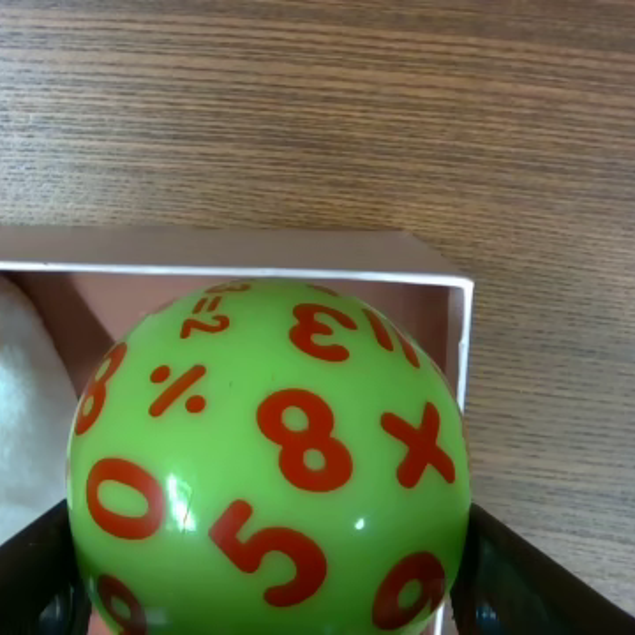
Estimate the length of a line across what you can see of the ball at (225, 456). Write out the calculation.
Real span ≈ 5.6 cm
Edge pixels: (69, 456), (464, 456)
Span in pixels = 464 − 69 = 395 px
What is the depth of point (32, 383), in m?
0.189
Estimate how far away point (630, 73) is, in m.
0.183
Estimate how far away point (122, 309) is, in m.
0.215
